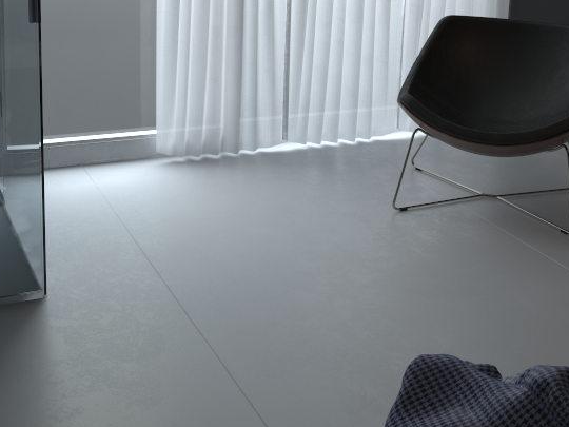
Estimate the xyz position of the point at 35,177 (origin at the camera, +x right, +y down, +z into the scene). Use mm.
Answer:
(-726, -107, 2759)

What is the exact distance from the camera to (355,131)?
4450 millimetres

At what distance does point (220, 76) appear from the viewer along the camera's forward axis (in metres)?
4.08

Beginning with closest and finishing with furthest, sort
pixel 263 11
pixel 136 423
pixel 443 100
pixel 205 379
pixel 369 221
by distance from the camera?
pixel 136 423, pixel 205 379, pixel 369 221, pixel 443 100, pixel 263 11

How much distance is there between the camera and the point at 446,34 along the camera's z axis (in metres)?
3.92

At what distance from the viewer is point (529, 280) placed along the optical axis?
122 inches

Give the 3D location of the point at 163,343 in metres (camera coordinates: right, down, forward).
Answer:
(-0.33, 0.35, 2.66)

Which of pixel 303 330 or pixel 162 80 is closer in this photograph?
pixel 303 330

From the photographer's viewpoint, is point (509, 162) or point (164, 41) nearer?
point (164, 41)

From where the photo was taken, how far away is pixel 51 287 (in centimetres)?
297

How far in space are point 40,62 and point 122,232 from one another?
0.89 m

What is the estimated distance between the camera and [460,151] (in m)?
4.41

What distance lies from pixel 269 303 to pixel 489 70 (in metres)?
1.64

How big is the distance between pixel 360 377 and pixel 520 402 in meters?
1.28

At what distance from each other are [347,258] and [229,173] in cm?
97

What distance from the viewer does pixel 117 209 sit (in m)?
3.59

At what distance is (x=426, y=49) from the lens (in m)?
3.88

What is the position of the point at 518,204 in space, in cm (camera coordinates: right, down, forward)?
(95, -4, 376)

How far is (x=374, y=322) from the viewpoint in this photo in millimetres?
2806

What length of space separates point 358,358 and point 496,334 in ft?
1.43

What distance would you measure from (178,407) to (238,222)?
120 cm

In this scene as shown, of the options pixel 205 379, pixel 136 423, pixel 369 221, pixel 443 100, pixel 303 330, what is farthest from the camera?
pixel 443 100

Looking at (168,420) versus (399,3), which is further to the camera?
(399,3)
